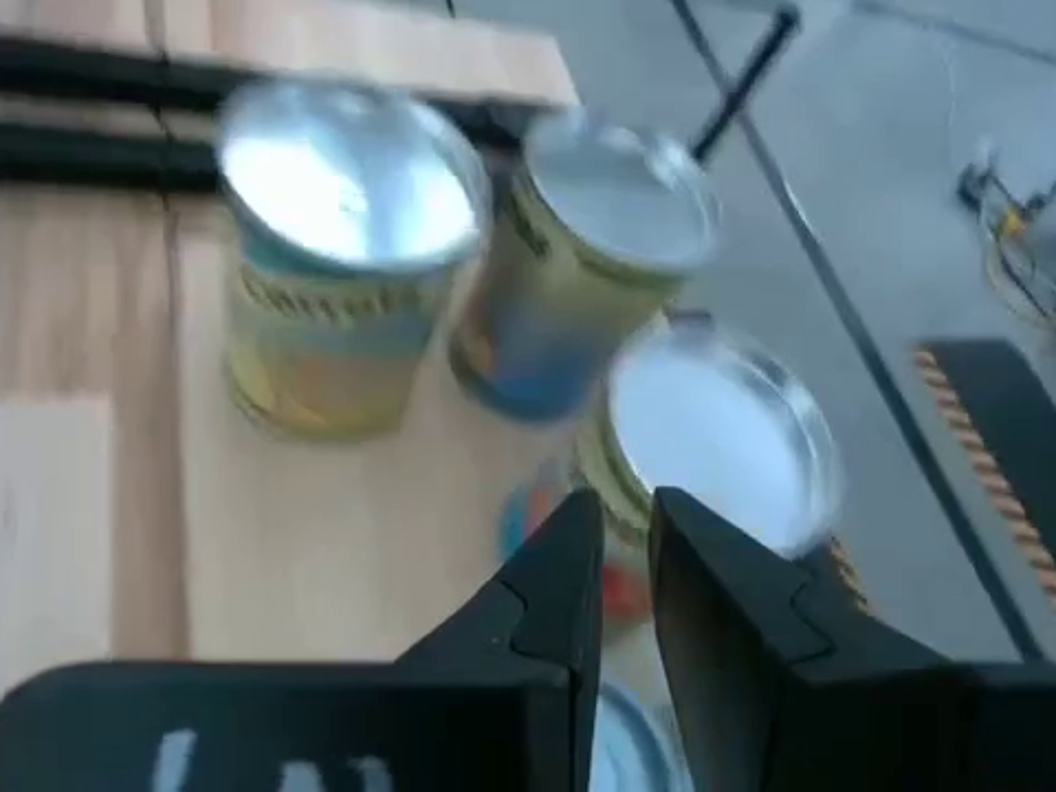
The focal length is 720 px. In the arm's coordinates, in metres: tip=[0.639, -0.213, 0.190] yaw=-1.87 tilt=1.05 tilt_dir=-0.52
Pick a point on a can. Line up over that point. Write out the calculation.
Can: pixel (357, 190)
Spot straight below the gripper: (402, 742)
Error right in the picture ≈ -0.052 m
Error up in the picture ≈ 0.100 m
Picture right, in the arm's axes = (cos(yaw), sin(yaw)) = (cos(-1.87), sin(-1.87)) = (-0.295, -0.956)
Picture up, in the arm's axes = (-sin(yaw), cos(yaw)) = (0.956, -0.295)
Move = error right · picture right + error up · picture up = -0.052 · (-0.295, -0.956) + 0.100 · (0.956, -0.295) = (0.111, 0.020) m
New position = tip + move = (0.639, -0.213) + (0.111, 0.020) = (0.750, -0.193) m
Length of the move = √(0.111² + 0.020²) = 0.113 m
Lined up before the move (within 0.02 m)? 0.113 ≥ 0.02, so no
